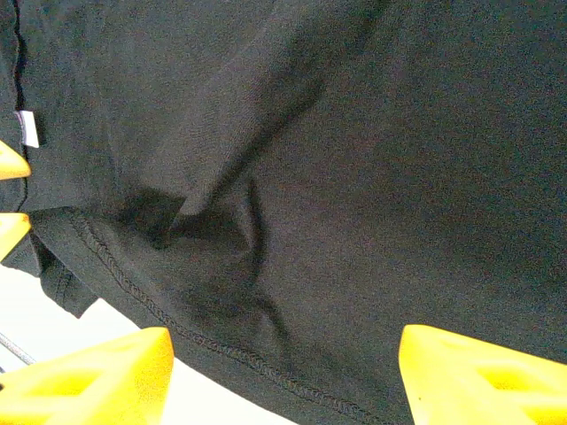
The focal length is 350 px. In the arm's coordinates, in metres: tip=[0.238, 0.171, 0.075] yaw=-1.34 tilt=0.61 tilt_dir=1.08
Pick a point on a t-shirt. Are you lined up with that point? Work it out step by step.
T-shirt: pixel (399, 159)
Going straight down, the gripper lands at: (353, 286)
Offset right in the image ≈ 0.018 m
Offset up in the image ≈ 0.052 m
Image right, in the arm's axes = (cos(yaw), sin(yaw)) = (cos(-1.34), sin(-1.34)) = (0.229, -0.973)
Image up, in the arm's axes = (-sin(yaw), cos(yaw)) = (0.973, 0.229)
Move = offset right · image right + offset up · image up = 0.018 · (0.229, -0.973) + 0.052 · (0.973, 0.229) = (0.055, -0.006) m
New position = tip + move = (0.238, 0.171) + (0.055, -0.006) = (0.293, 0.165) m
Length of the move = √(0.055² + (-0.006)²) = 0.055 m
Lined up (within 0.02 m)? 0.055 ≥ 0.02, so no
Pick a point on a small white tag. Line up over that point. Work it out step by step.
Small white tag: pixel (29, 129)
Going straight down, the gripper lands at: (353, 286)
Offset right in the image ≈ -0.249 m
Offset up in the image ≈ 0.089 m
Image right, in the arm's axes = (cos(yaw), sin(yaw)) = (cos(-1.34), sin(-1.34)) = (0.229, -0.973)
Image up, in the arm's axes = (-sin(yaw), cos(yaw)) = (0.973, 0.229)
Move = offset right · image right + offset up · image up = -0.249 · (0.229, -0.973) + 0.089 · (0.973, 0.229) = (0.030, 0.263) m
New position = tip + move = (0.238, 0.171) + (0.030, 0.263) = (0.268, 0.434) m
Length of the move = √(0.030² + 0.263²) = 0.265 m
Lined up before moving (within 0.02 m)? 0.265 ≥ 0.02, so no
